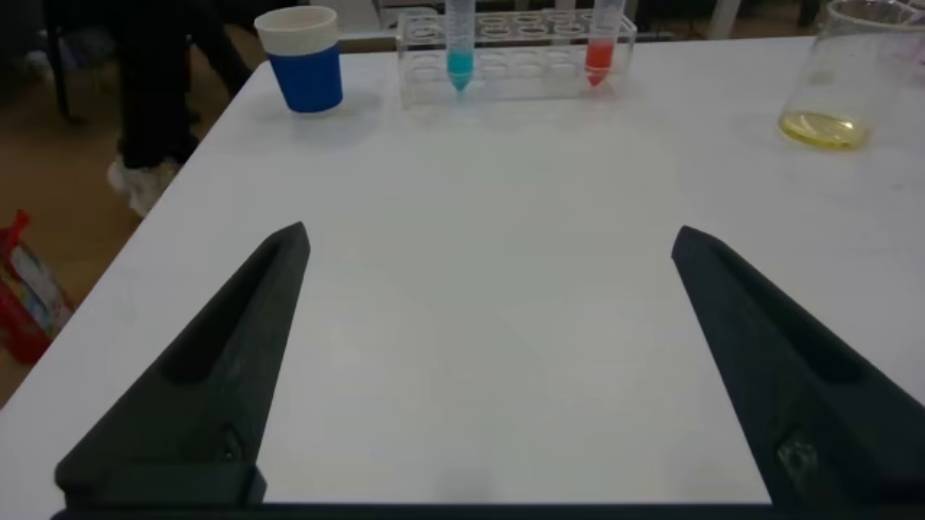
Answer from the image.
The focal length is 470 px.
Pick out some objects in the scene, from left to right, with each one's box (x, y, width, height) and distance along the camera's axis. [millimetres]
blue and white cup: [254, 6, 89, 108]; 432 mm
clear test tube rack: [396, 10, 241, 98]; 565 mm
plastic centrifuge tube: [445, 0, 31, 92]; 451 mm
plastic centrifuge tube: [585, 0, 41, 87]; 467 mm
clear glass beaker: [779, 0, 146, 150]; 367 mm

